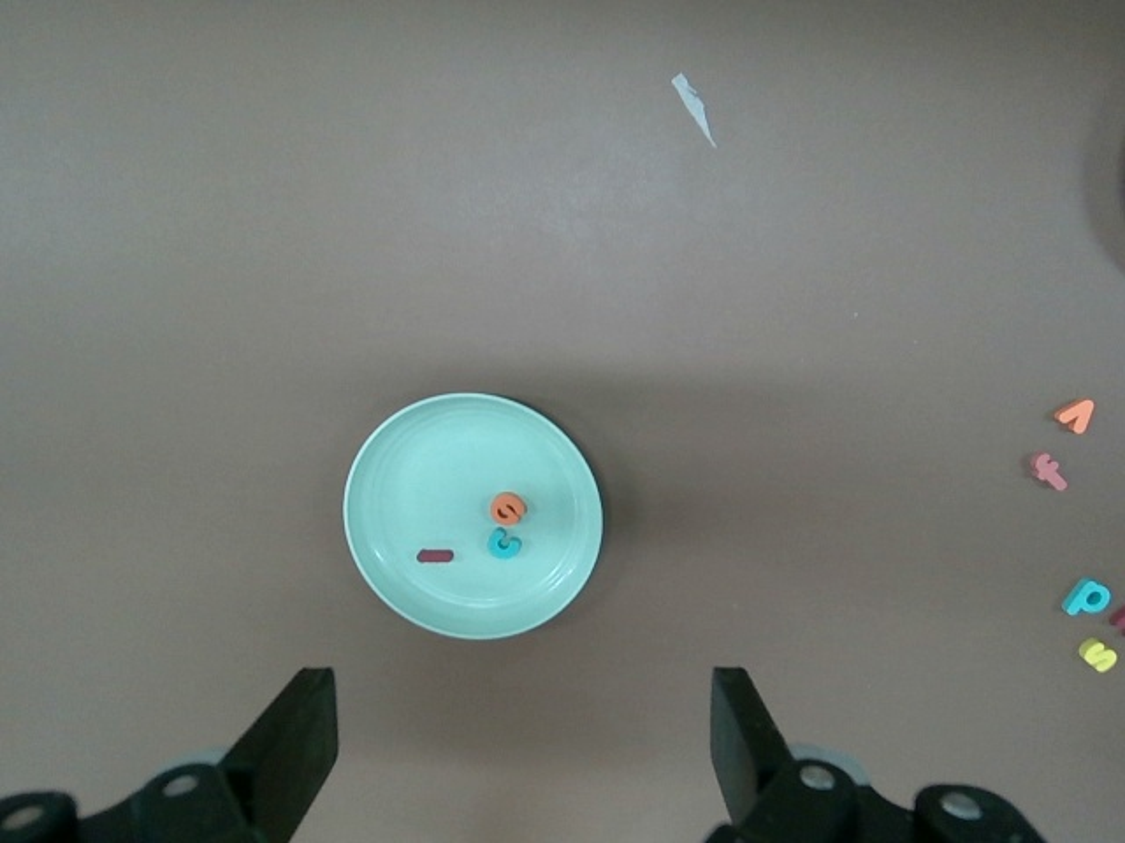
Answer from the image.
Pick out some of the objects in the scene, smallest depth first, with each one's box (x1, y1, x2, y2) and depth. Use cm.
white paper scrap: [671, 74, 717, 148]; 46.9 cm
turquoise plate: [345, 393, 603, 639]; 53.3 cm

